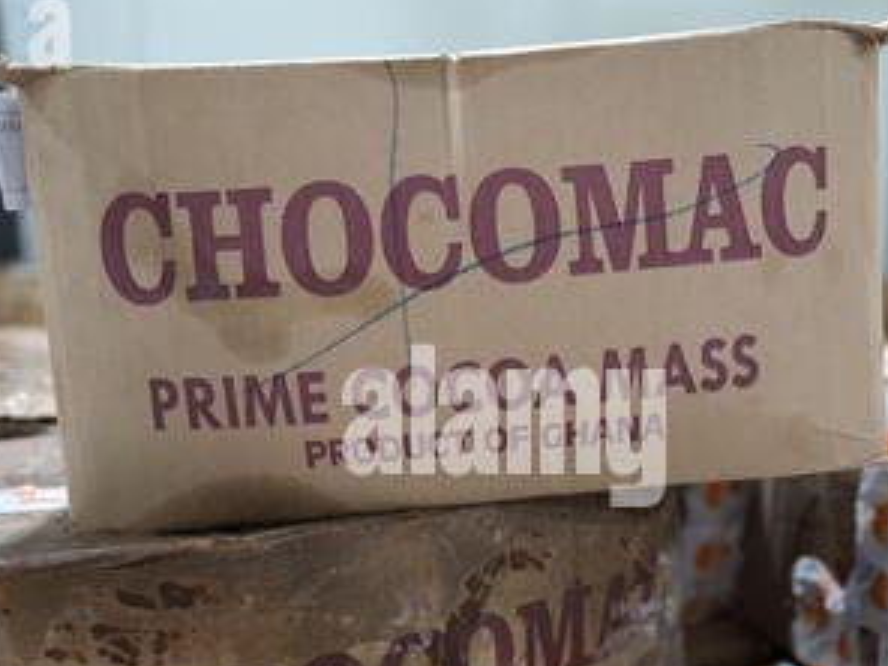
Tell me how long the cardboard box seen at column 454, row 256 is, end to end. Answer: I make the cardboard box seen at column 454, row 256 about 377 millimeters.
